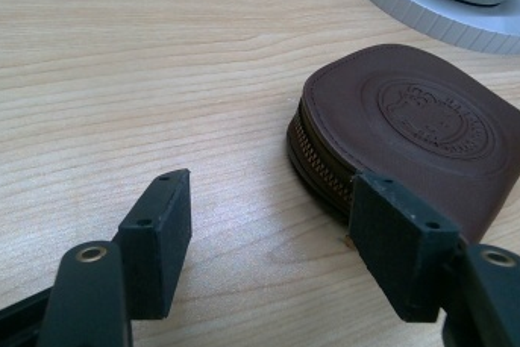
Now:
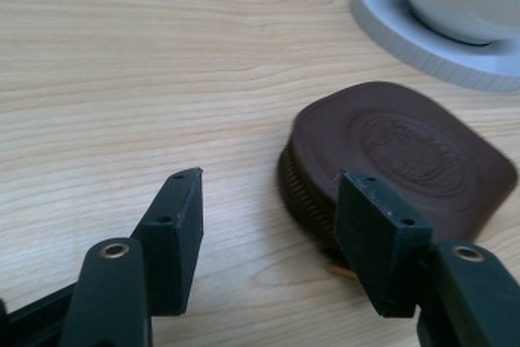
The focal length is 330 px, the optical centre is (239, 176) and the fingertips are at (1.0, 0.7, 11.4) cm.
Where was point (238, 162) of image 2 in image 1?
[245, 136]
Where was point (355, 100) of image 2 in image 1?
[366, 64]
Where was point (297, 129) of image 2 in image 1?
[309, 95]
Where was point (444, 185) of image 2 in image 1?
[468, 148]
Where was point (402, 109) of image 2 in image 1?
[417, 72]
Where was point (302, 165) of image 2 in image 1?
[316, 133]
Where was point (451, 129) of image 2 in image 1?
[469, 91]
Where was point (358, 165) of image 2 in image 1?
[375, 130]
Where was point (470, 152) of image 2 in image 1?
[492, 114]
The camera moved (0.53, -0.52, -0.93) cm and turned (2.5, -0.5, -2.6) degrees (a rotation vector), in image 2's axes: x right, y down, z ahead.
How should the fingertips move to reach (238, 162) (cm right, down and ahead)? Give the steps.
Same point in image 1: (245, 136)
Lens distortion: small
Corrected for the turn = (245, 136) rotated by (-2.5, 0.5, 2.6) degrees = (249, 151)
Shift in x = 249 - 238 = 11 px
Pixels from centre = 249 - 239 = 10 px
Depth = (focal length * move right - pixels from centre * move ahead) / shift = (330 * 0.53 - 10 * (-0.93)) / 11 = (174.9 - (-9.3)) / 11 = 184.2 / 11 = 16.7 cm
Right of the camera = (x - centre x) * depth / focal length = (238 - 239) * 16.7 / 330 = -0.1 cm
Down from the camera = (y - centre y) * depth / focal length = (162 - 176) * 16.7 / 330 = -0.7 cm
Offset = (right, down, depth) - fingertips = (-0.1, -0.7, 16.7) - (1.0, 0.7, 11.4) = (-1.1, -1.4, 5.3) cm
Would the fingertips close on that exact spot? no
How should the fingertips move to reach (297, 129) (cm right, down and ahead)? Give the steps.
Same point in image 1: (309, 95)
Lens distortion: small
Corrected for the turn = (309, 95) rotated by (-2.5, 0.5, 2.6) degrees = (315, 113)
Shift in x = 315 - 297 = 18 px
Pixels from centre = 315 - 239 = 76 px
Depth = (focal length * move right - pixels from centre * move ahead) / shift = (330 * 0.53 - 76 * (-0.93)) / 18 = (174.9 - (-70.68)) / 18 = 245.58 / 18 = 13.6 cm
Right of the camera = (x - centre x) * depth / focal length = (297 - 239) * 13.6 / 330 = 2.4 cm
Down from the camera = (y - centre y) * depth / focal length = (129 - 176) * 13.6 / 330 = -1.9 cm
Offset = (right, down, depth) - fingertips = (2.4, -1.9, 13.6) - (1.0, 0.7, 11.4) = (1.4, -2.6, 2.2) cm
Would the fingertips close on that exact spot? no
